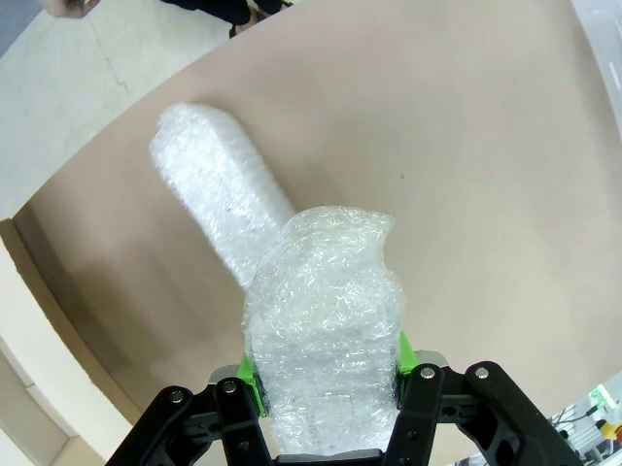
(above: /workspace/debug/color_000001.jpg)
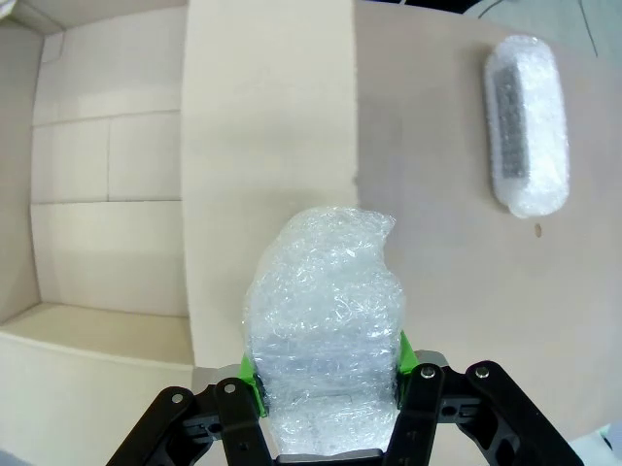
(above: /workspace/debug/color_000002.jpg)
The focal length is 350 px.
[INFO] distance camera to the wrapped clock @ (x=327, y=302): 11 cm
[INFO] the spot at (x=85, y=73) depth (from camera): 31 cm
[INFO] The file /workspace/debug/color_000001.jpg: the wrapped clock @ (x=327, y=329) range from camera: 10 cm
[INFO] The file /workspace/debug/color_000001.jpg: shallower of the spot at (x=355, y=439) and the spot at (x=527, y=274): the spot at (x=355, y=439)
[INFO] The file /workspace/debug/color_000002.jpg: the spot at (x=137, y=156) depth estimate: 33 cm
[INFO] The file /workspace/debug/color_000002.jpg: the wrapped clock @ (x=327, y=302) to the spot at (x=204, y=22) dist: 22 cm
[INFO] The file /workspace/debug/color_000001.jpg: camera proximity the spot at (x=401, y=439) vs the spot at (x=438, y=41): the spot at (x=401, y=439)
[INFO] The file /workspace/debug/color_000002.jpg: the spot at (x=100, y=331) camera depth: 30 cm
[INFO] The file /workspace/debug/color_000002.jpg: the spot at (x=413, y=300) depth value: 36 cm
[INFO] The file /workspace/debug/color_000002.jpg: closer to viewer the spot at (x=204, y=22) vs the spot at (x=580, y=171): the spot at (x=204, y=22)
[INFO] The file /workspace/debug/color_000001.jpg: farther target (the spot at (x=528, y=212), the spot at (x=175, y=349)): the spot at (x=175, y=349)
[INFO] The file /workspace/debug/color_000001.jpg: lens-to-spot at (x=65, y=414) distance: 29 cm
